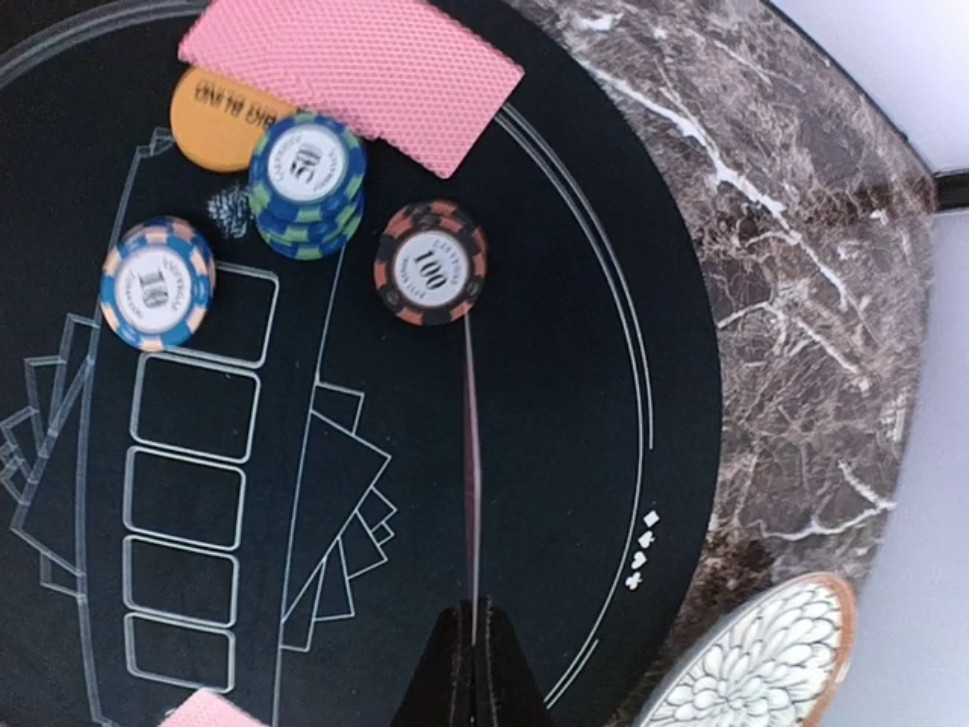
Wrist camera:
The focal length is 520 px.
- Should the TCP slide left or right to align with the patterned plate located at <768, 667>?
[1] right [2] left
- [1] right
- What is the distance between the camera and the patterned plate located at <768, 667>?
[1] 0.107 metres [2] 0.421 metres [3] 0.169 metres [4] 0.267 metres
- [4] 0.267 metres
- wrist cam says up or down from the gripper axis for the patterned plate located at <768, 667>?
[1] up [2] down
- [2] down
